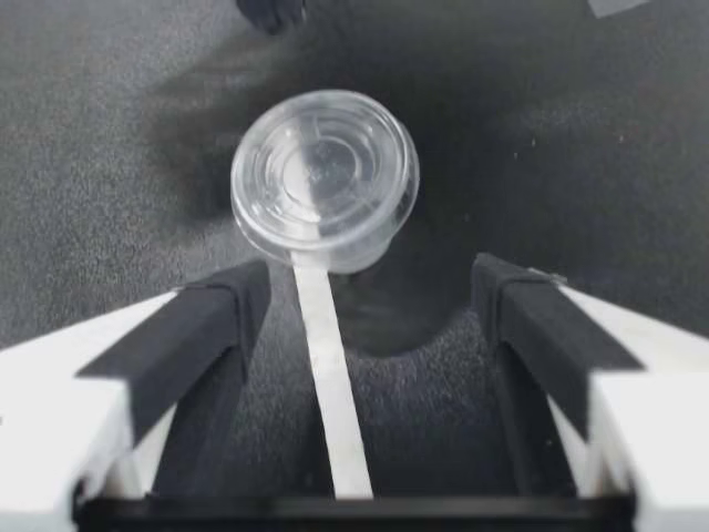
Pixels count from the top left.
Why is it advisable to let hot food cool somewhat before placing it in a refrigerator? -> Very hot food can warm the refrigerator's interior and the other food stored there.
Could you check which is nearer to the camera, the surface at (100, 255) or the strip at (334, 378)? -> strip at (334, 378)
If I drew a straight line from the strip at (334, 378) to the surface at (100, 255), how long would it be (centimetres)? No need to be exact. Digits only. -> 8
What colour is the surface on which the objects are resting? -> The surface is dark grey.
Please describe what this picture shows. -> A small, clear, lidded plastic container sits on a dark surface with a pale strip running across it, between the two jaws of a gripper.
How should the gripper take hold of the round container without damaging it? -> Gently, by its sides.
